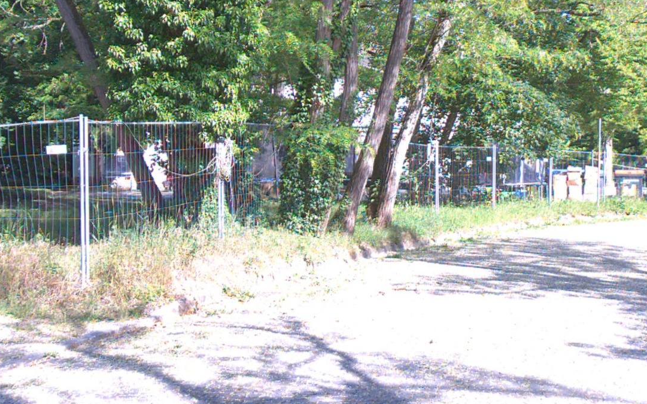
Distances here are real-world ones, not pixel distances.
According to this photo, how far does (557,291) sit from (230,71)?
17.2 ft

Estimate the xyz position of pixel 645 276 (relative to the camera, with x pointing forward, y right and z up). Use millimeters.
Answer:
(14059, 4661, -1027)

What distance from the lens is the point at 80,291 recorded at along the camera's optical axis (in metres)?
10.4

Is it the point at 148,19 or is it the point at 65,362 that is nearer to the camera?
the point at 65,362

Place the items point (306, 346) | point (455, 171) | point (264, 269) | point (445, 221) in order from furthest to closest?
point (455, 171)
point (445, 221)
point (264, 269)
point (306, 346)

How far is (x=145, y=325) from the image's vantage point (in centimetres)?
991

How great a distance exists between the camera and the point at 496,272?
14.1m

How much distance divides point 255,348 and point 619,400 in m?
3.04

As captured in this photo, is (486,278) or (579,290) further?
(486,278)

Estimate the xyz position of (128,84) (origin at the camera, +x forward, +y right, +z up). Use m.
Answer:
(13.46, -2.73, 1.57)

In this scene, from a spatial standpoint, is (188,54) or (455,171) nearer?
(188,54)

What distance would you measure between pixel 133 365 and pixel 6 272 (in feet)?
12.1

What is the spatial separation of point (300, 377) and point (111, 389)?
55.2 inches

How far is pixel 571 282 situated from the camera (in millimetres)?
13055

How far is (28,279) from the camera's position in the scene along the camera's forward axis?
10673 mm

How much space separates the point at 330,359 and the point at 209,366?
3.35 feet

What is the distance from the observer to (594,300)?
1154cm

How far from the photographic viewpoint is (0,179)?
37.3 meters

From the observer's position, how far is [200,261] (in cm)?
1216

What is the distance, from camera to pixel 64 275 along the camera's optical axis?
11.0 meters

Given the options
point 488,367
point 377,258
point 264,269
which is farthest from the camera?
point 377,258

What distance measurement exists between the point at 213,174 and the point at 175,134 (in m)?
0.91

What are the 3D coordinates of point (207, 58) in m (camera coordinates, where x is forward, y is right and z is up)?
(13.35, -1.60, 1.90)
